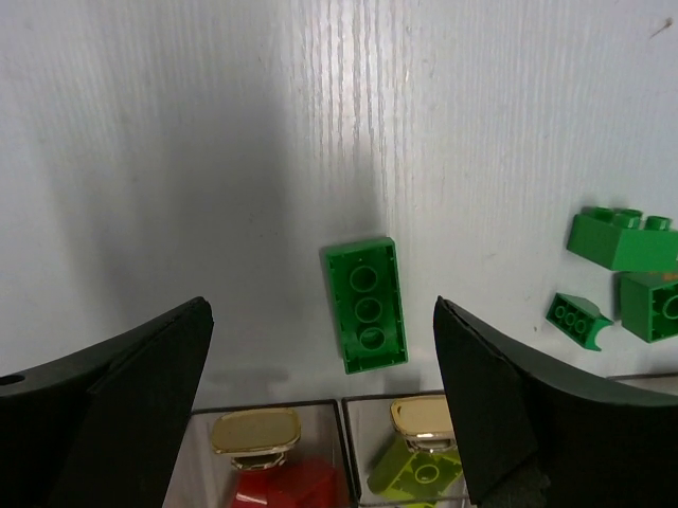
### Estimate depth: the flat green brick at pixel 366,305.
Estimated at 0.200 m.

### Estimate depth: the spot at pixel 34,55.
Estimated at 0.158 m.

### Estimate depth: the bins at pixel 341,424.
Estimated at 0.206 m.

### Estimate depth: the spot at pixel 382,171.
Estimated at 0.187 m.

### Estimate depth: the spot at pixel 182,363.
Estimated at 0.123 m.

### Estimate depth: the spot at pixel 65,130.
Estimated at 0.167 m.

